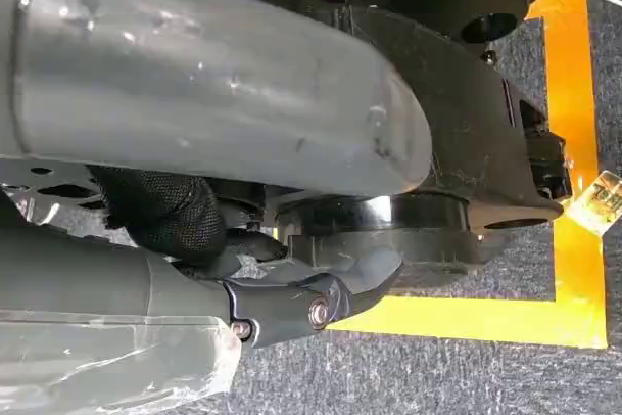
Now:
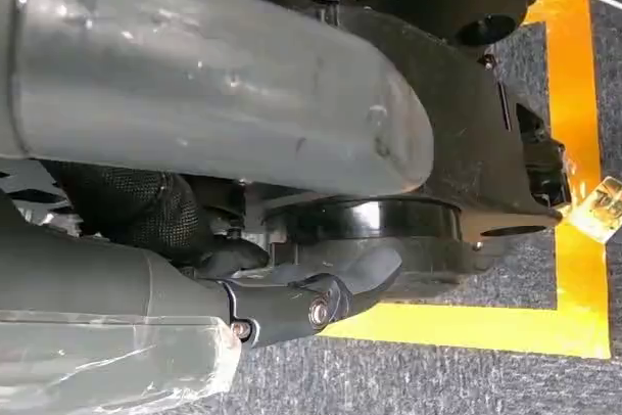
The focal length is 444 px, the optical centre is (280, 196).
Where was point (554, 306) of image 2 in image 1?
[552, 297]
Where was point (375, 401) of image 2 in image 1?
[377, 392]
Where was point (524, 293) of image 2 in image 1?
[523, 285]
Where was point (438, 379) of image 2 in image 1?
[439, 370]
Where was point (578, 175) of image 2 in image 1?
[576, 169]
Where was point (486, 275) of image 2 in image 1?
[485, 268]
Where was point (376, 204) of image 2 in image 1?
[387, 198]
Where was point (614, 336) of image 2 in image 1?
[611, 327]
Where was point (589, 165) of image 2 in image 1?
[587, 159]
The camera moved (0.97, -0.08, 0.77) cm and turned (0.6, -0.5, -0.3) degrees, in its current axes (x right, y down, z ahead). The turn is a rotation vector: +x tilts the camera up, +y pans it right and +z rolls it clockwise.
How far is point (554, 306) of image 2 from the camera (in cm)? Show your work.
In image 1: (552, 297)
Lens distortion: small
With the camera's turn undone = (552, 297) rotated by (-0.6, 0.5, 0.3) degrees = (557, 304)
Shift in x = 557 - 554 = 3 px, too small to triangulate
Estimated depth ≈ 62.2 cm
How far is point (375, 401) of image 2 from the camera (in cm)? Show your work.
In image 1: (377, 392)
Lens distortion: small
With the camera's turn undone = (377, 392) rotated by (-0.6, 0.5, 0.3) degrees = (380, 398)
Shift in x = 380 - 375 = 5 px, too small to triangulate
Estimated depth ≈ 70.0 cm
